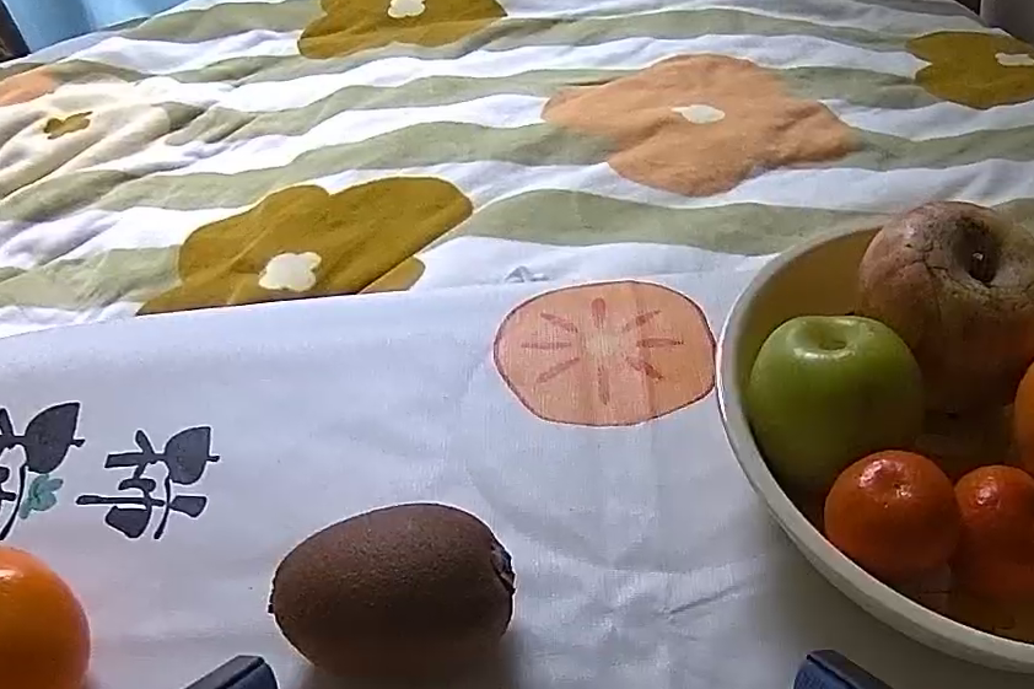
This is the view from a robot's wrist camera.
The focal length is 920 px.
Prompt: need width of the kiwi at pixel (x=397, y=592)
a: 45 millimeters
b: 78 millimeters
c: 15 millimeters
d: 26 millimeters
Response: a

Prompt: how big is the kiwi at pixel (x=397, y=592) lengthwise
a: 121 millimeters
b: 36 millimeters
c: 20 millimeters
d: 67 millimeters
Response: d

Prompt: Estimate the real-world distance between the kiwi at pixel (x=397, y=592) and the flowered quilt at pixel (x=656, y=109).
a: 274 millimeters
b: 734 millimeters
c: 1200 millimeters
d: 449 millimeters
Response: b

